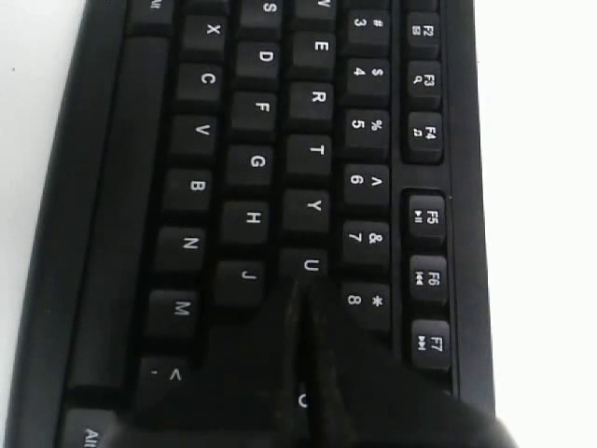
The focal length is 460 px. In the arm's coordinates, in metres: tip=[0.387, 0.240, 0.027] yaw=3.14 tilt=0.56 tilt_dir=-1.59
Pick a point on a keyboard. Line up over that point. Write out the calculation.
Keyboard: at (252, 112)
Going straight down, the gripper lands at: (301, 331)
Error right in the picture ≈ -0.016 m
Error up in the picture ≈ 0.069 m
Picture right, in the arm's axes = (cos(yaw), sin(yaw)) = (cos(3.14), sin(3.14)) = (-1.000, 0.002)
Picture up, in the arm's axes = (-sin(yaw), cos(yaw)) = (-0.002, -1.000)
Move = error right × picture right + error up × picture up = -0.016 × (-1.000, 0.002) + 0.069 × (-0.002, -1.000) = (0.016, -0.069) m
Goal = tip + move = (0.387, 0.240) + (0.016, -0.069) = (0.403, 0.171) m
Length of the move = √(0.016² + (-0.069)²) = 0.071 m
Lined up before moving (within 0.02 m)? 0.071 ≥ 0.02, so no
